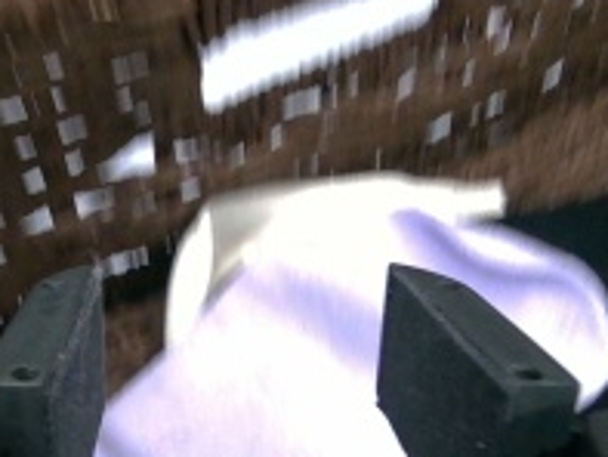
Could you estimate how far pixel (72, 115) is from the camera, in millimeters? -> 147 millimeters from the camera.
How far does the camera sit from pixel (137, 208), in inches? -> Close to 7.2 inches.
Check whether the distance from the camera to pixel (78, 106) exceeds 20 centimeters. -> no
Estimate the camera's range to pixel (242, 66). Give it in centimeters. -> Its depth is about 16.9 centimeters.
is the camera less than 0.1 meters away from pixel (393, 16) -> no
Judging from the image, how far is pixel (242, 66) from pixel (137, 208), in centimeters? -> It's about 4.8 centimeters.
